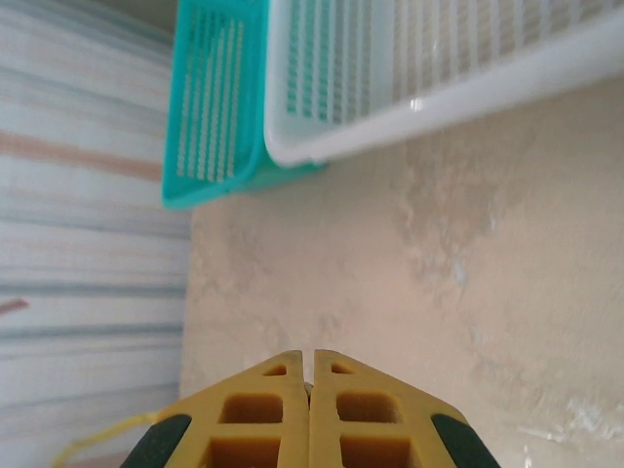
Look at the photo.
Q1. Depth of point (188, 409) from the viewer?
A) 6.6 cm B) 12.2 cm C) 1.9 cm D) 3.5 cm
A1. A

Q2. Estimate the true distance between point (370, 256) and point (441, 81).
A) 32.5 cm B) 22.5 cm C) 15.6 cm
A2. C

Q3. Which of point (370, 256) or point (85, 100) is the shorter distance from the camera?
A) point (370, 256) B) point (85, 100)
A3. A

